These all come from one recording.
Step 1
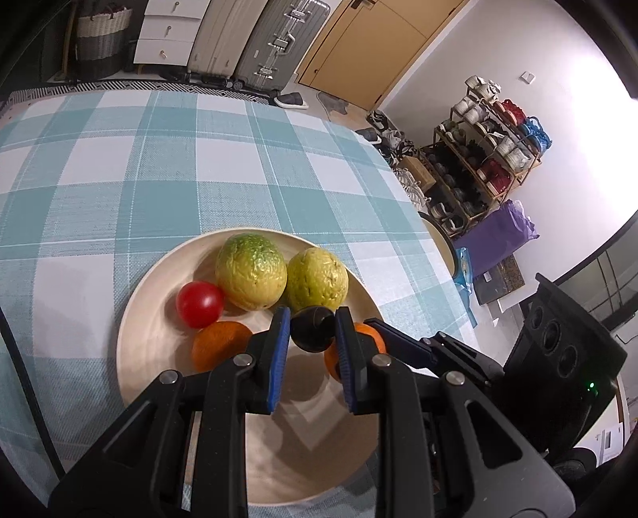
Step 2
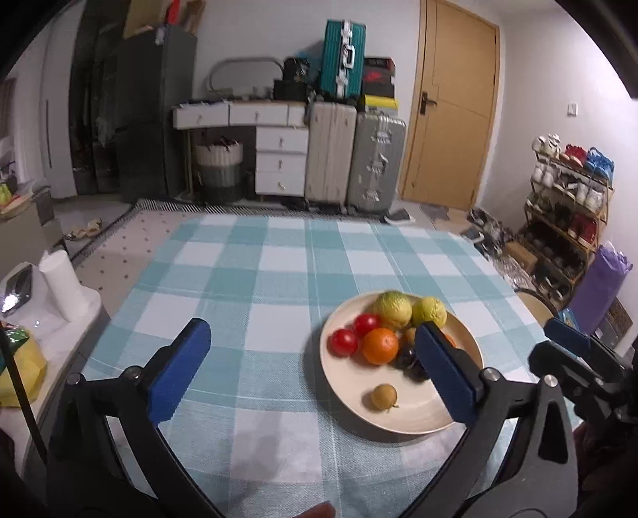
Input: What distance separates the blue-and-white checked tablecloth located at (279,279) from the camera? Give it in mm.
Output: Roughly 364 mm.
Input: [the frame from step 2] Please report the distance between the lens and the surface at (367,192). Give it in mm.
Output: About 1648 mm.
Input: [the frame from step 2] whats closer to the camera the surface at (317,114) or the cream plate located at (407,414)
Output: The cream plate located at (407,414), I think.
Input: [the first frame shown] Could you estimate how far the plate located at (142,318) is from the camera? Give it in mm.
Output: I'd say 116 mm.
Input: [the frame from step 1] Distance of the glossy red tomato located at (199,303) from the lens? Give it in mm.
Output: I'd estimate 127 mm.
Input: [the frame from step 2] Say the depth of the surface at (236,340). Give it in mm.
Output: Close to 259 mm.
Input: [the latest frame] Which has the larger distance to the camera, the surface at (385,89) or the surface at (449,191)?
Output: It's the surface at (449,191).
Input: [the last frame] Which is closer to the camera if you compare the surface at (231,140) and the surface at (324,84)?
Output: The closer one is the surface at (324,84).
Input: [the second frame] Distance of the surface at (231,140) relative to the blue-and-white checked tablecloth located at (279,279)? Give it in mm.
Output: About 1585 mm.
